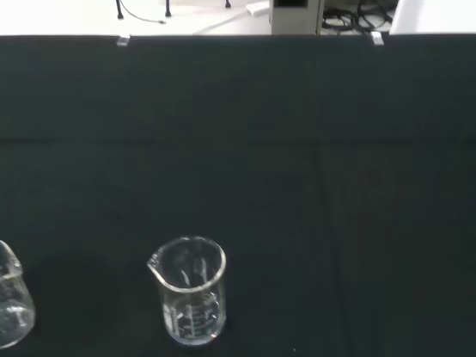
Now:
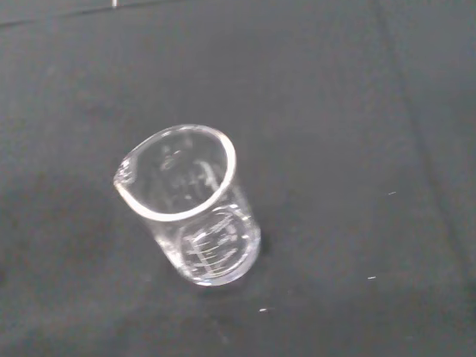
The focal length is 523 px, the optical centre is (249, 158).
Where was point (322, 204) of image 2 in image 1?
[269, 300]
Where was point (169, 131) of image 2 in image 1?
[187, 238]
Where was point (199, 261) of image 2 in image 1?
[189, 323]
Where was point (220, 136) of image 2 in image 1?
[219, 247]
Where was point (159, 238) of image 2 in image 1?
[164, 305]
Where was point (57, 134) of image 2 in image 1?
[87, 225]
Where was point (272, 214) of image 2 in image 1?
[236, 303]
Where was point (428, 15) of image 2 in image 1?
[352, 185]
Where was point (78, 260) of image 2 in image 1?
[96, 317]
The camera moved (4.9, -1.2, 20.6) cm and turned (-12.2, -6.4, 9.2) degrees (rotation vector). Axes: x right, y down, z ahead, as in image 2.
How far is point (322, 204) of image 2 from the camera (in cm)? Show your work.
In image 1: (269, 300)
Lens distortion: small
Corrected for the turn = (269, 300) rotated by (12.2, 6.4, -9.2) degrees = (340, 177)
Shift in y = 177 − 204 = -27 px
Pixels from centre = 177 − 158 = 19 px
Depth = (focal length × move down − pixels from centre × move ahead) / shift = (523 × (-1.2) − 19 × 20.6) / (-27) = (-627.6 − 391.4) / (-27) = -1019 / (-27) = 37.7 cm
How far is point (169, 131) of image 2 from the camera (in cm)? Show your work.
In image 1: (187, 238)
Lens distortion: small
Corrected for the turn = (187, 238) rotated by (12.2, 6.4, -9.2) degrees = (250, 130)
Shift in x = 250 − 169 = 81 px
Pixels from centre = 250 − 249 = 1 px
Depth = (focal length × move right − pixels from centre × move ahead) / shift = (523 × 4.9 − 1 × 20.6) / 81 = (2562.7 − 20.6) / 81 = 2542.1 / 81 = 31.4 cm
